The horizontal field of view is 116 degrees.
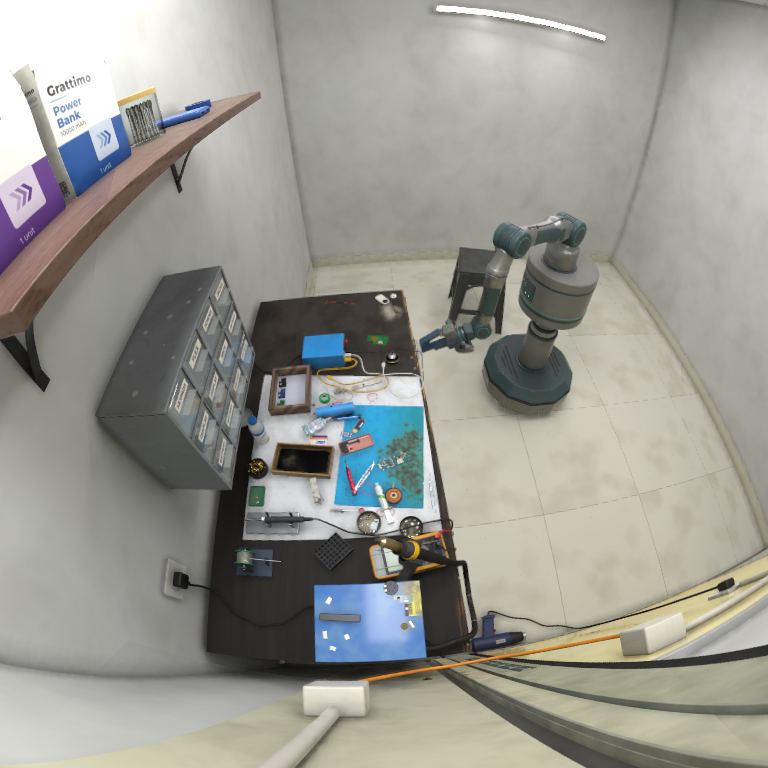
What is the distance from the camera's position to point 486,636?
1.286m

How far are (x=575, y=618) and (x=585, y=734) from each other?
1.582 m

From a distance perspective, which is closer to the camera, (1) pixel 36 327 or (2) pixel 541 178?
(1) pixel 36 327

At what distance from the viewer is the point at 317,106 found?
77.75 inches

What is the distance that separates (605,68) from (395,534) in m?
3.094

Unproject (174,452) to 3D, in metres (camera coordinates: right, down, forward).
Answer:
(-0.387, 0.127, 0.620)

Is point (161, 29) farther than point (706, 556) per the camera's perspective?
No

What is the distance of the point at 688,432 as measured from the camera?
1870 millimetres

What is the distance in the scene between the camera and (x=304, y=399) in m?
1.192

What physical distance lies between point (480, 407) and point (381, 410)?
1.068 metres

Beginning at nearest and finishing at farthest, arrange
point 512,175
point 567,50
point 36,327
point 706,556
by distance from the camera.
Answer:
point 36,327 → point 706,556 → point 567,50 → point 512,175

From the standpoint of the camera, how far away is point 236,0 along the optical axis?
91.2 centimetres

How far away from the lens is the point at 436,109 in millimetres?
2033

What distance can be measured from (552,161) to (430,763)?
3136 millimetres

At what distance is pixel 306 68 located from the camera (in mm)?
1756

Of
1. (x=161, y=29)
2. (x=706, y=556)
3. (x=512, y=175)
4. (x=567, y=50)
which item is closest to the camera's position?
(x=161, y=29)

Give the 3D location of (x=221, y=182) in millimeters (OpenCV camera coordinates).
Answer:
(-558, -692, 1092)

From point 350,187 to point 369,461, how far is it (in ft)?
7.138

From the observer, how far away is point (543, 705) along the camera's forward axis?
277mm

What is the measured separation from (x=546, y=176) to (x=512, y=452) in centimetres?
209.0

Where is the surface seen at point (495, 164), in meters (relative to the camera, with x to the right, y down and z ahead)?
(0.810, -1.595, 2.353)

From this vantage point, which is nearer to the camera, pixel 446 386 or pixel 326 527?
pixel 326 527

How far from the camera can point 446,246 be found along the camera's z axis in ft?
9.573
